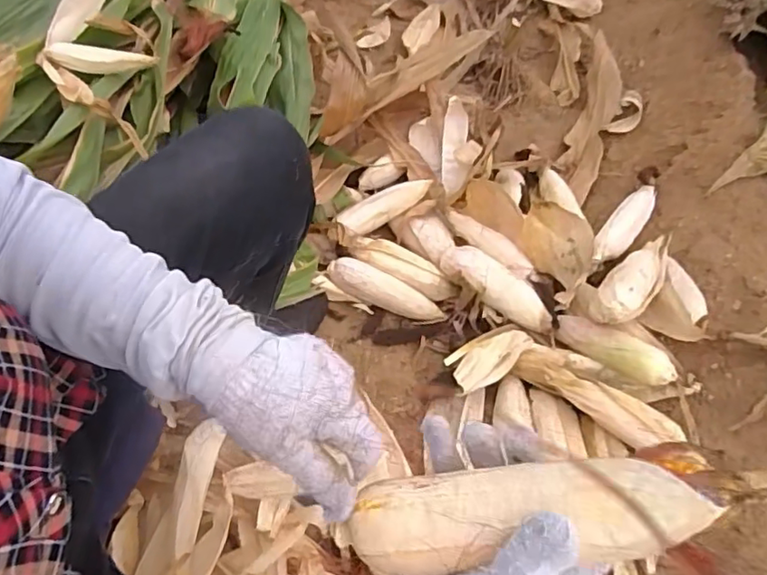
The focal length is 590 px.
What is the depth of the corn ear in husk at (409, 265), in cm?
102.7
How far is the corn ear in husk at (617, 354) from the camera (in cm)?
88.0
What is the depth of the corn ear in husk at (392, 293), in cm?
100.6
